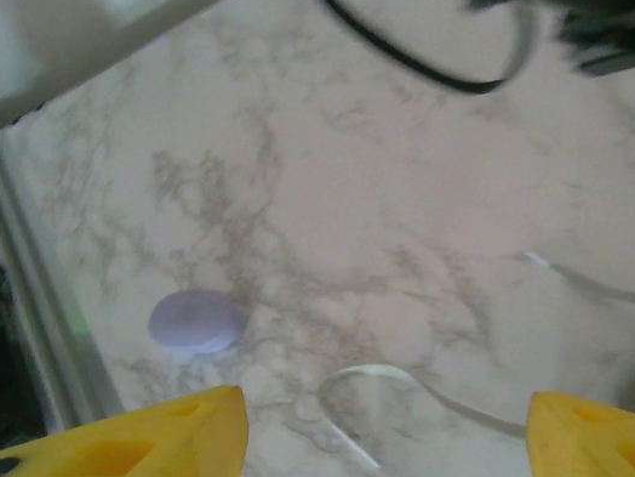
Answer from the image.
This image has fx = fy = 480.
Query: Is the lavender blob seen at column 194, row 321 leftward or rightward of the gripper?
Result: left
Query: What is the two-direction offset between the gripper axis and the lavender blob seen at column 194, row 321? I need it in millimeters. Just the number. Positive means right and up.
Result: (-130, -116)
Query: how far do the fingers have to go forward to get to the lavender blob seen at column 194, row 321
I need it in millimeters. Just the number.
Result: 192
